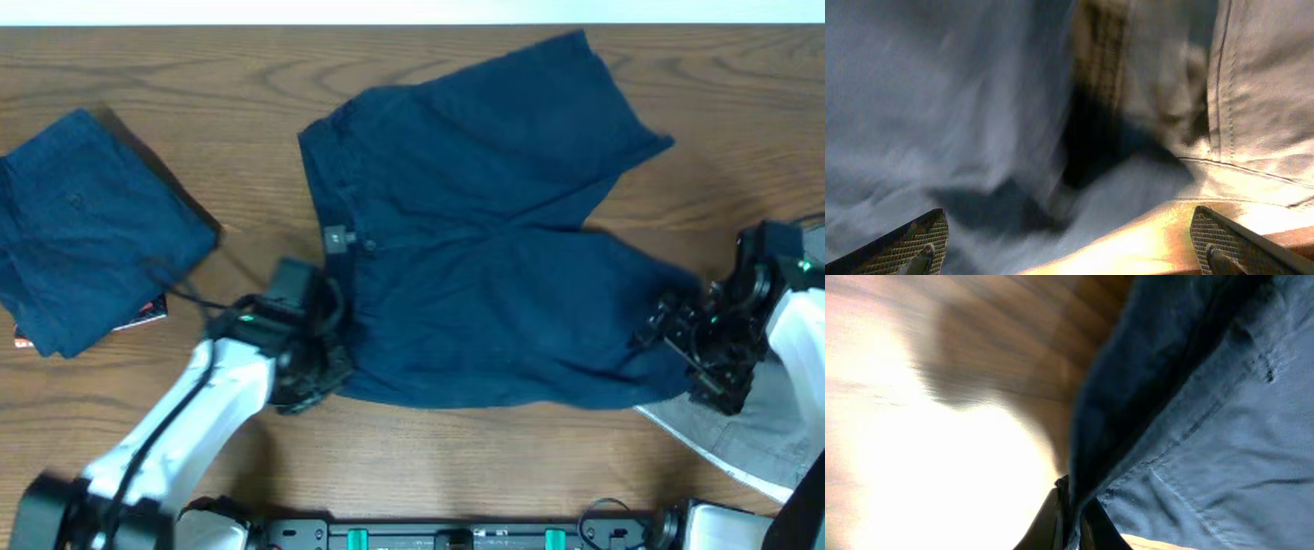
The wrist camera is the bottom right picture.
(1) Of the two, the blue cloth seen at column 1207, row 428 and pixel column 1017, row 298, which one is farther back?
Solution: blue cloth seen at column 1207, row 428
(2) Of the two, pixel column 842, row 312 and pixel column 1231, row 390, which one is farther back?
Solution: pixel column 1231, row 390
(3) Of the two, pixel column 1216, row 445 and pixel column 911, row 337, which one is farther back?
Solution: pixel column 1216, row 445
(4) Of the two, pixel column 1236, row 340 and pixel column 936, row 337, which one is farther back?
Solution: pixel column 1236, row 340
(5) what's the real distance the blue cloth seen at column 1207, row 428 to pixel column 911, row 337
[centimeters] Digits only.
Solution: 13.7
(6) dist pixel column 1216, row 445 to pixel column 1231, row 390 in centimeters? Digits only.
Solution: 3.3
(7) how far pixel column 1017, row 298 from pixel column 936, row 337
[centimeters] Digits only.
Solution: 2.8
